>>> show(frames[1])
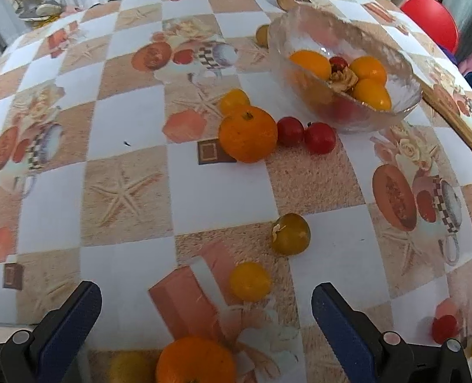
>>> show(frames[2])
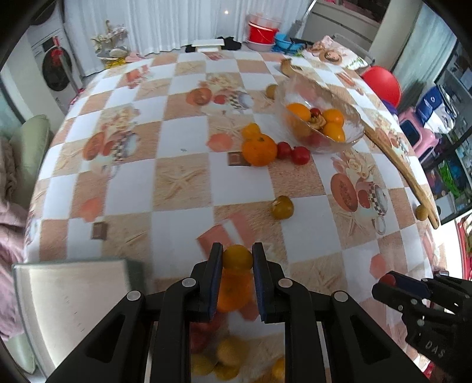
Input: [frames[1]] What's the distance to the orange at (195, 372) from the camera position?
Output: around 8.8 centimetres
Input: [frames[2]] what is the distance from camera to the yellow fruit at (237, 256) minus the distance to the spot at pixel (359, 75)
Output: around -59.4 centimetres
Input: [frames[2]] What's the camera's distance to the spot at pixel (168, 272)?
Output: around 14.8 centimetres
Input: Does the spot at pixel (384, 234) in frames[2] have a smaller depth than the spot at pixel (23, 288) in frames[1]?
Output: no
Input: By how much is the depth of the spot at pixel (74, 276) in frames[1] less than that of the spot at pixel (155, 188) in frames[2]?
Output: 5.0 centimetres
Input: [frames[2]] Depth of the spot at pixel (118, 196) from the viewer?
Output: around 17.1 centimetres
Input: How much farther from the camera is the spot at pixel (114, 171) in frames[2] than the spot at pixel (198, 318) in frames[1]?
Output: 5.7 centimetres
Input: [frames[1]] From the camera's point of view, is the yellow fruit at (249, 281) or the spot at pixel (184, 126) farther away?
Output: the spot at pixel (184, 126)
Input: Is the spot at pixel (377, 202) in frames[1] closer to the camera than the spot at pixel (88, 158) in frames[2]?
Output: yes
